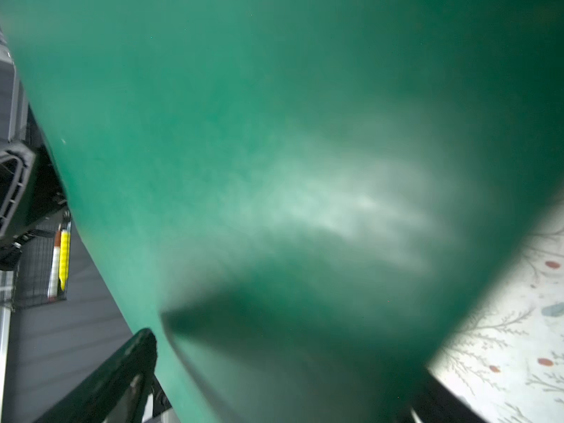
The 3D distance between the spot at pixel (136, 103) and the spot at pixel (59, 393) comes to 841 mm.
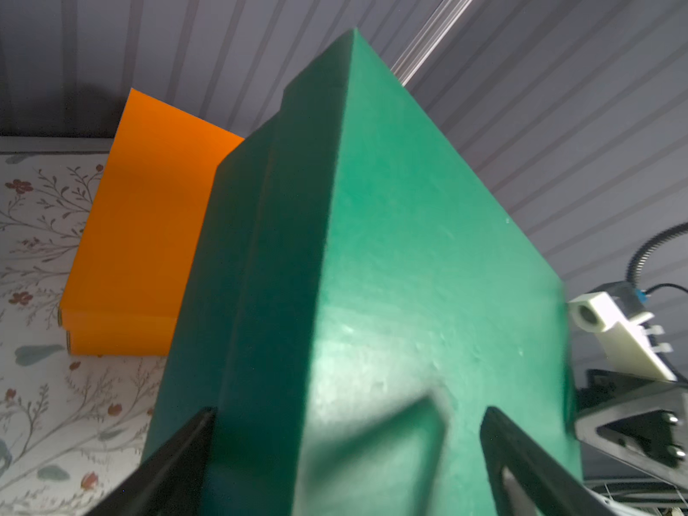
The 3D distance between the green shoebox near (383, 267) and the spot at pixel (90, 449) comes to 337 mm.
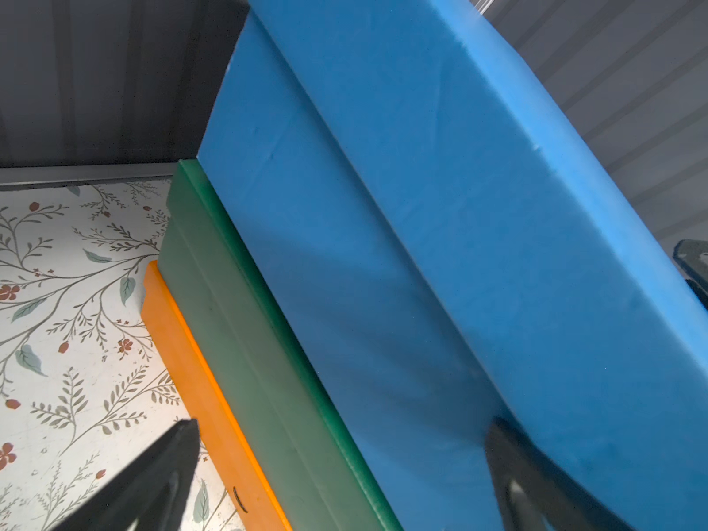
The 3D distance between the spot at pixel (230, 194) and the blue box near (421, 230) comes to 100 mm.
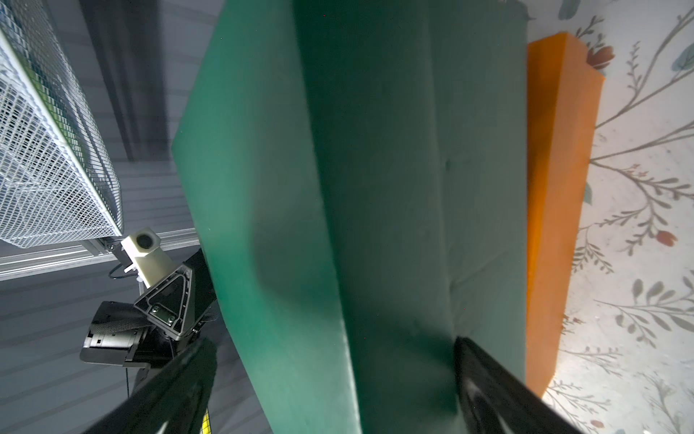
The 3D distance between the spot at pixel (80, 277) and the spot at pixel (465, 375) comes to 989 mm.
